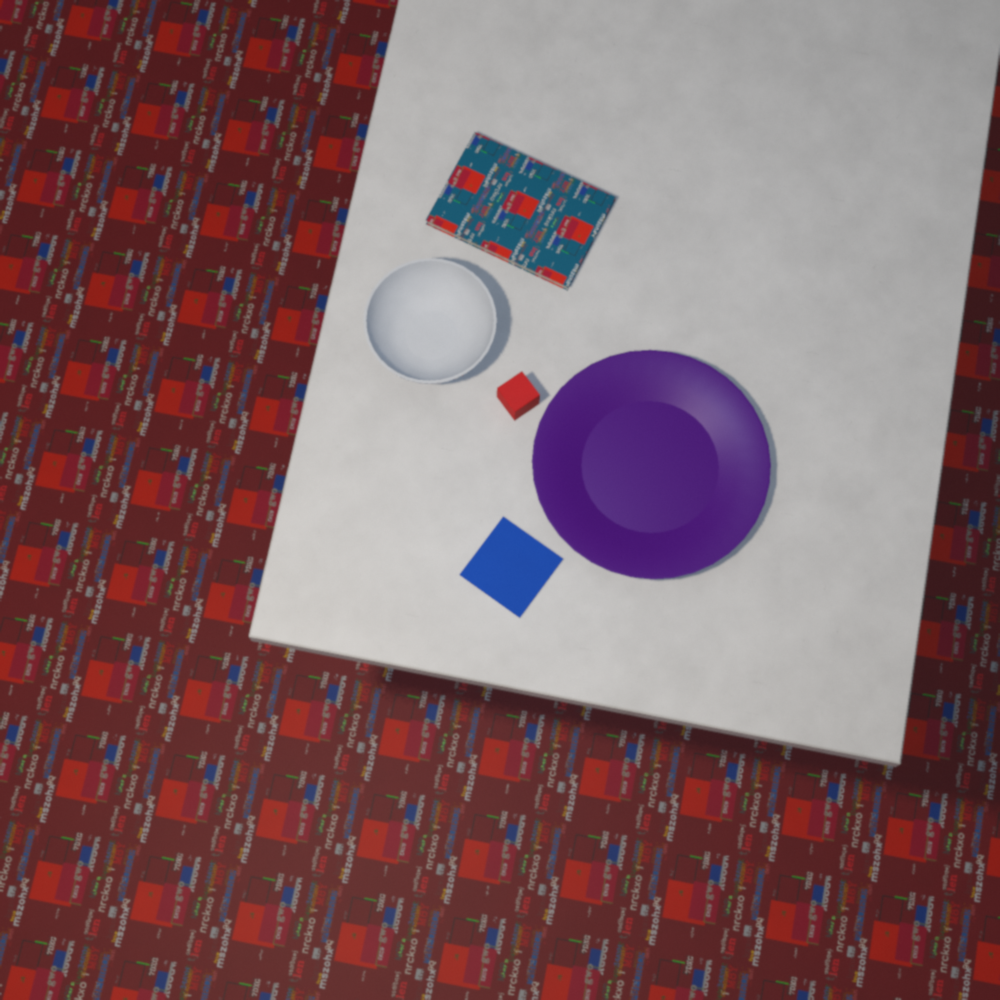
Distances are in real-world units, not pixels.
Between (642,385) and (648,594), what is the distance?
0.24 m

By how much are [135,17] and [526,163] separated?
4.058ft

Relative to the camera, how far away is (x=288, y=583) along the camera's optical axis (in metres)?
2.07

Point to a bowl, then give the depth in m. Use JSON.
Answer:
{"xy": [430, 321], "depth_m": 2.147}

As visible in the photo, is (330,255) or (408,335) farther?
(330,255)

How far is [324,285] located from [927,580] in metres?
1.07

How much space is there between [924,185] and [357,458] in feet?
2.45

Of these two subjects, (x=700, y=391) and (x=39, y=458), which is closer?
(x=700, y=391)

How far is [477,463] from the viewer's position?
2.11m

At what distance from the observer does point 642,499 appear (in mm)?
2093

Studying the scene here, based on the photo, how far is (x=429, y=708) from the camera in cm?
284.7

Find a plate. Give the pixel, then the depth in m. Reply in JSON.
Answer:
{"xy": [651, 464], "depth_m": 2.103}

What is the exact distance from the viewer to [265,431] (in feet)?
9.72

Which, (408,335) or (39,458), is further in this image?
(39,458)

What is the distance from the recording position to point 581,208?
2176mm

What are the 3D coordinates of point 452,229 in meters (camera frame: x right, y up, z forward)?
(-0.056, 0.316, 2.169)

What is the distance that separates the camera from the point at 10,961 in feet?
9.01

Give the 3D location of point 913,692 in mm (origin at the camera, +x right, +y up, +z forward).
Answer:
(637, -297, 2856)

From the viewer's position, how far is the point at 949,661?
9.414ft
